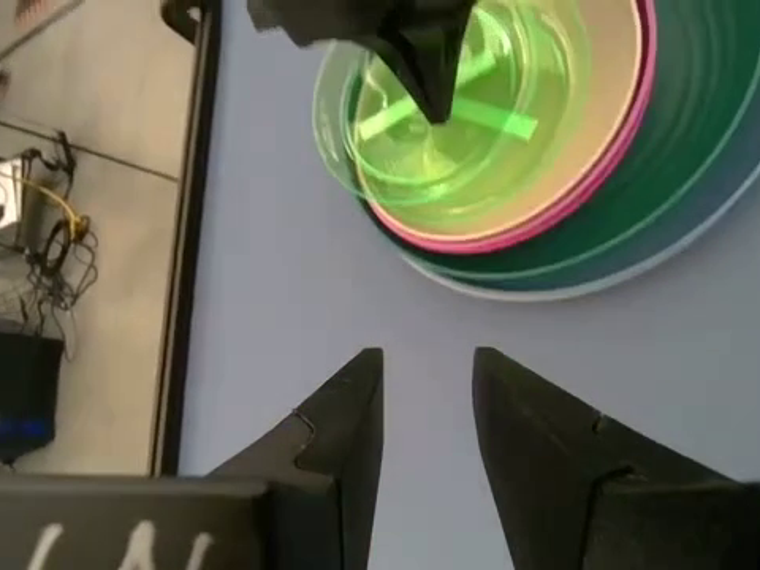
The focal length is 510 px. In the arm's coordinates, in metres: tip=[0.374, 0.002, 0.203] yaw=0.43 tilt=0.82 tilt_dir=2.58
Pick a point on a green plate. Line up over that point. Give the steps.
Green plate: at (713, 30)
Spot straight below the gripper: (591, 423)
Offset right in the picture ~ 0.087 m
Offset up in the picture ~ 0.186 m
Picture right, in the arm's axes = (cos(yaw), sin(yaw)) = (cos(0.43), sin(0.43)) = (0.909, 0.417)
Picture up, in the arm's axes = (-sin(yaw), cos(yaw)) = (-0.417, 0.909)
Move = offset right * picture right + offset up * picture up = 0.087 * (0.909, 0.417) + 0.186 * (-0.417, 0.909) = (0.002, 0.205) m
Target = tip + move = (0.374, 0.002) + (0.002, 0.205) = (0.376, 0.207) m
Length of the move = sqrt(0.002**2 + 0.205**2) = 0.205 m
Lined up before moving (within 0.02 m)? 0.205 >= 0.02, so no
